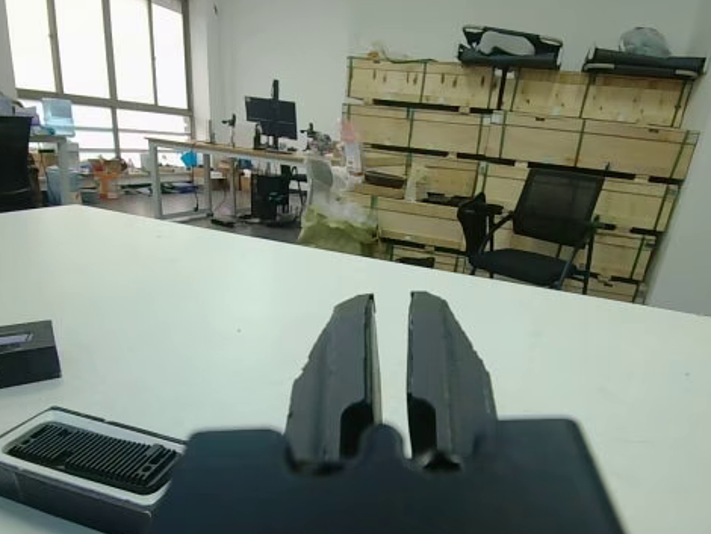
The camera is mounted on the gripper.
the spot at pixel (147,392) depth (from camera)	0.32 m.
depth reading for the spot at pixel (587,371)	0.40 m.
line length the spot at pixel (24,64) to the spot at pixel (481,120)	3.85 m.
